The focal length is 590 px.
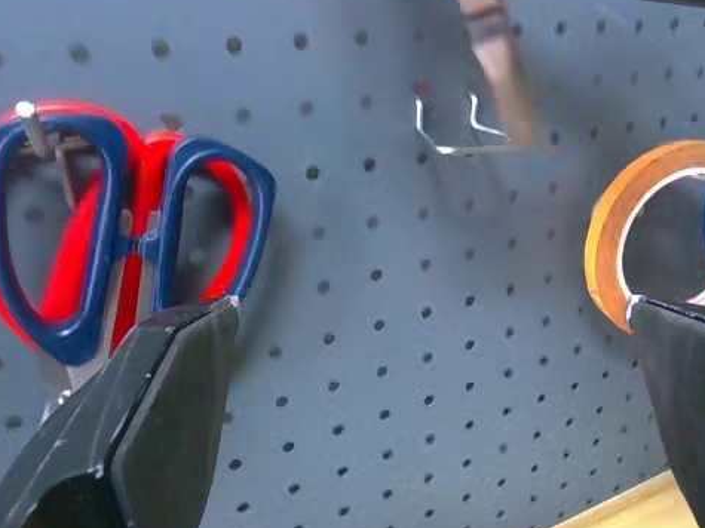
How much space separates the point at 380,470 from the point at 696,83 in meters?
0.276

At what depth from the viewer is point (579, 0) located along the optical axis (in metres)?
0.267

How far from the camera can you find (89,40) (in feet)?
0.679

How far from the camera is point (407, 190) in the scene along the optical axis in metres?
0.267

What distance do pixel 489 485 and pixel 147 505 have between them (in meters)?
0.332

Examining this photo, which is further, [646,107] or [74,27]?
[646,107]

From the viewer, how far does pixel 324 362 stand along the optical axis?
282mm

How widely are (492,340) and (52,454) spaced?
0.276 meters

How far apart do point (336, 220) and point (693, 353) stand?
7.38 inches

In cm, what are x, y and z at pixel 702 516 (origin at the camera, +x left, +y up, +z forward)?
(-5.1, -3.7, 8.1)

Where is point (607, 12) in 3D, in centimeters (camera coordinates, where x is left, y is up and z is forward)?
(-12.4, 12.2, 27.5)

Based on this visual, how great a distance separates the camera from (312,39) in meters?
0.233

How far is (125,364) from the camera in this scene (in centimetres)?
7.6

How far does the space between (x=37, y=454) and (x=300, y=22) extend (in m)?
0.202

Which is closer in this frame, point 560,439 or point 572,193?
point 572,193

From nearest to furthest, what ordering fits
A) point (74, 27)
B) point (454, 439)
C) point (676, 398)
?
point (676, 398), point (74, 27), point (454, 439)

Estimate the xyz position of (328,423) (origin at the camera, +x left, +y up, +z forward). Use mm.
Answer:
(12, -81, 295)

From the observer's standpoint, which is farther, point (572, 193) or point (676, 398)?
point (572, 193)

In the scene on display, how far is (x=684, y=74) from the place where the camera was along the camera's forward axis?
30.4 cm

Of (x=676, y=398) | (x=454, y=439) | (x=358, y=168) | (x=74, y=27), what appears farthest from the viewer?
(x=454, y=439)

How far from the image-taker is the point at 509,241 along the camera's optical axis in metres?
0.297

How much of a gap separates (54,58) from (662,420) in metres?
0.213

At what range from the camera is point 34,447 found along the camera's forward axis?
65 mm
